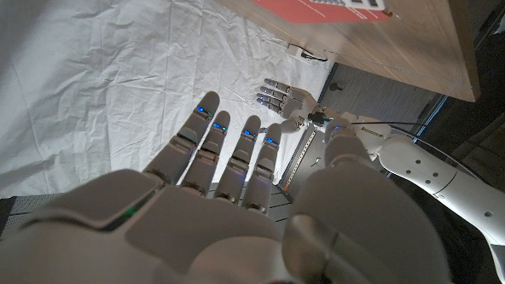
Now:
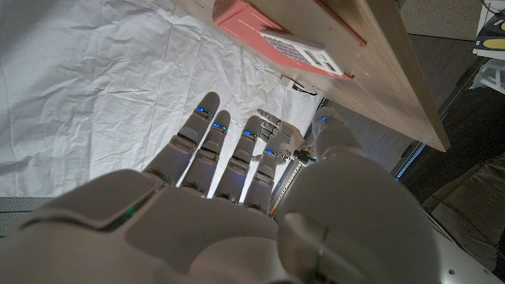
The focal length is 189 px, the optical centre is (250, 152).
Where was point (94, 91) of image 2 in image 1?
[104, 83]
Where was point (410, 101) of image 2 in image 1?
[446, 41]
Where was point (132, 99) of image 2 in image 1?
[142, 86]
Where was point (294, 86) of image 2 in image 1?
[303, 54]
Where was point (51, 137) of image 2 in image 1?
[71, 134]
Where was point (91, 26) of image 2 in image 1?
[92, 13]
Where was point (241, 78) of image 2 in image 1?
[247, 51]
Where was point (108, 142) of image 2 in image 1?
[125, 133]
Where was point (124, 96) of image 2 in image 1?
[134, 85]
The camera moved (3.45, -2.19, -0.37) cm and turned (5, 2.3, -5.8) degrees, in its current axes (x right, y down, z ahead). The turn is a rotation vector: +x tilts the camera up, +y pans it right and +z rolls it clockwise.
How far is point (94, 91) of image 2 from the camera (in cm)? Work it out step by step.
Match in image 1: (104, 83)
Lens distortion: small
Without the rotation = (104, 83) rotated by (-5, -2.3, 5.8) degrees = (103, 85)
Disparity in x = 103 - 94 = 9 px, too small to triangulate
Depth ~ 67.9 cm
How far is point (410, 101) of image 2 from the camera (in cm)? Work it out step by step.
Match in image 1: (446, 41)
Lens distortion: small, but non-square pixels can throw off triangulation
Depth ~ 32.8 cm
